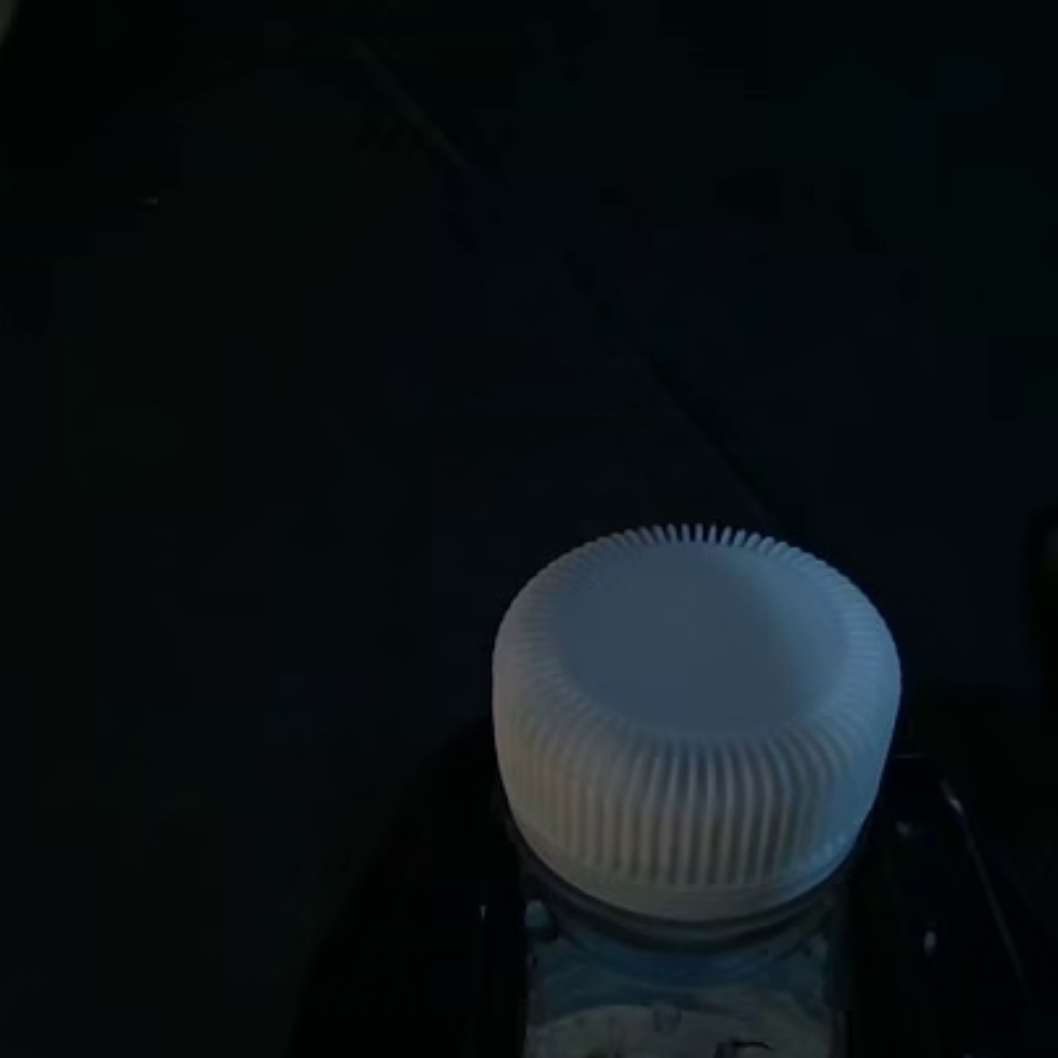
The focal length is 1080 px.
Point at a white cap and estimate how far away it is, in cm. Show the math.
Position in the image: (696, 677)
Edge pixels: (496, 723), (893, 723)
Size in the image = 893 - 496 = 397 px
Actual size: about 2.7 cm
Depth = focal length * actual size / size in the image = 1080 * 2.7 / 397 = 7.3 cm
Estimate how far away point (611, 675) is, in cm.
7.1
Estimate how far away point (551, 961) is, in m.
0.079
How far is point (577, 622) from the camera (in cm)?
7.4
